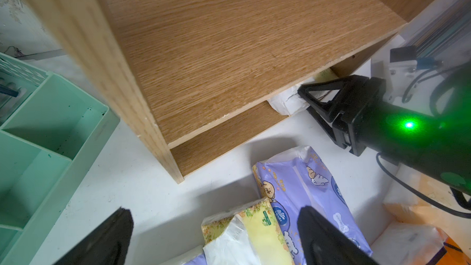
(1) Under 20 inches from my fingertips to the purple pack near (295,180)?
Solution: yes
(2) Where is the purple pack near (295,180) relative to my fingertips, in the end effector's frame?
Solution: right 4.2 inches; down 3.7 inches; forward 4.5 inches
